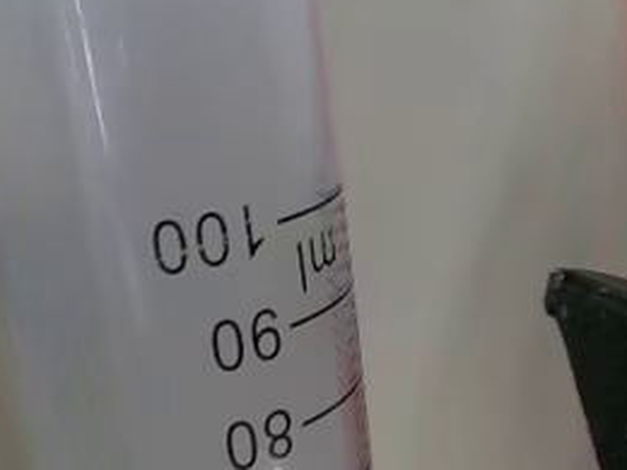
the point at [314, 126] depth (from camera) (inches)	3.7
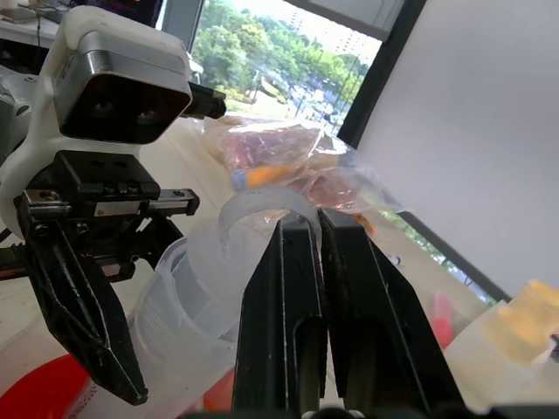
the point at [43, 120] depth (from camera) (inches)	5.4
